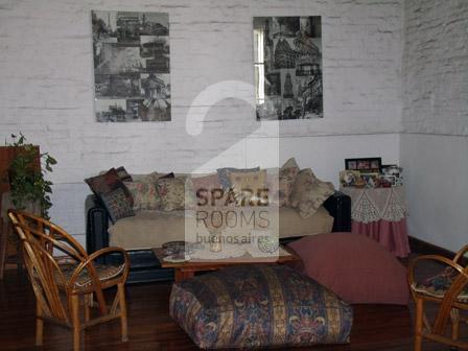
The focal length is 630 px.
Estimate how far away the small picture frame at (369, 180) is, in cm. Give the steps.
Edge pixels: (361, 176), (379, 176)
True size ≈ 21.1 cm
Size in the image = 379 − 361 = 18 px
Distance from the camera = focal length × true size / size in the image = 630 × 21.1 / 18 = 738.5 cm
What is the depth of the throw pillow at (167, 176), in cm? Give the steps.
Edge pixels: (158, 177), (174, 175)
True size ≈ 17.3 cm
Size in the image = √((174 − 158)² + (177 − 175)²) = 16 px
Distance from the camera = focal length × true size / size in the image = 630 × 17.3 / 16 = 681.2 cm
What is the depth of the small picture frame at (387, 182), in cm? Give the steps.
Edge pixels: (380, 181), (395, 181)
True size ≈ 16.5 cm
Size in the image = 395 − 380 = 15 px
Distance from the camera = focal length × true size / size in the image = 630 × 16.5 / 15 = 693.0 cm
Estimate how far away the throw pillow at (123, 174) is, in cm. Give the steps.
Edge pixels: (118, 167), (129, 181)
True size ≈ 18.5 cm
Size in the image = √((129 − 118)² + (181 − 167)²) = 18 px
Distance from the camera = focal length × true size / size in the image = 630 × 18.5 / 18 = 647.5 cm
